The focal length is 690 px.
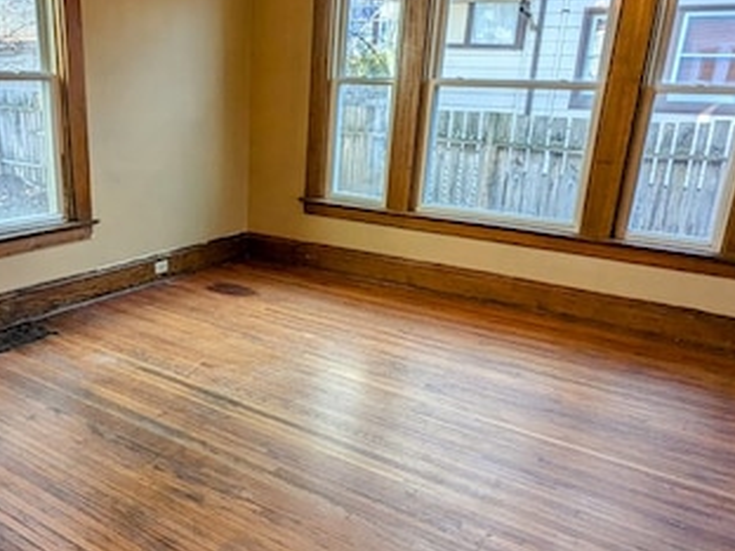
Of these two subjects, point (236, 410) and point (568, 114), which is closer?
point (236, 410)

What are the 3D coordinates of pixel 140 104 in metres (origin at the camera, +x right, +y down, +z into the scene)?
(-1.51, -1.11, 4.47)

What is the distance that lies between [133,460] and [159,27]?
310cm

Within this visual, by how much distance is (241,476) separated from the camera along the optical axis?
252 cm

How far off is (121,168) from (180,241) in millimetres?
781

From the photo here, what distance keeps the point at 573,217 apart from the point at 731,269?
893 mm

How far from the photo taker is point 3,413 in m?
2.78

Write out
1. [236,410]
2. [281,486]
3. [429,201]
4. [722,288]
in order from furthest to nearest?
[429,201] → [722,288] → [236,410] → [281,486]

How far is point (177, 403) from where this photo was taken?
3.05m

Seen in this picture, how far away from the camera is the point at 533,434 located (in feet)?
10.1

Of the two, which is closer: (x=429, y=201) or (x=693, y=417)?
(x=693, y=417)

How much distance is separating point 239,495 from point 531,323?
2640 millimetres

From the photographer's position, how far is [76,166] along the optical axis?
4.05m

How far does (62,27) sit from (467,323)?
2.97m

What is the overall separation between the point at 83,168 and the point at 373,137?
2.09m

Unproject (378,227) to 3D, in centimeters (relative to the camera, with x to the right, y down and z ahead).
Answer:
(4, -33, 518)

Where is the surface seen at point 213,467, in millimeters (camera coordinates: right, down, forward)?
(-605, 750, 2565)

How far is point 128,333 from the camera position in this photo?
382 centimetres

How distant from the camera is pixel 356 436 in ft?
9.56

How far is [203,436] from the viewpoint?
278 centimetres

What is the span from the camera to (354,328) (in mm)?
4220

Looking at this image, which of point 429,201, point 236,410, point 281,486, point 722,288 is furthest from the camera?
point 429,201

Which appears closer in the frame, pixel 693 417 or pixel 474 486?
pixel 474 486
